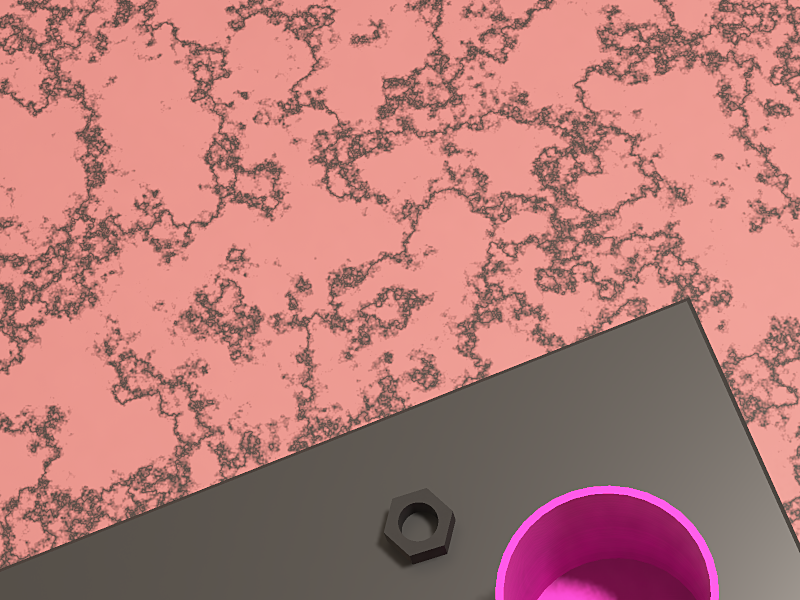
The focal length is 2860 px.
Prompt: Let me know the depth of the surface at [130, 492]. Give it in inches. Answer in JSON.
Response: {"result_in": 84.8}

Prompt: Judging by depth only, is the surface at [435, 500] nearer to the viewer than the surface at [101, 405]? Answer in JSON.
Response: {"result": true}

Prompt: What depth does the camera see the nut at [411, 507] at, in inches? Answer in JSON.
Response: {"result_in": 46.5}

Prompt: For this image, determine the depth of the surface at [558, 542]. Give it in inches. Answer in JSON.
Response: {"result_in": 44.3}

Prompt: Distance from camera to the surface at [689, 596]: does it exceed 20 in? Answer in JSON.
Response: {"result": true}

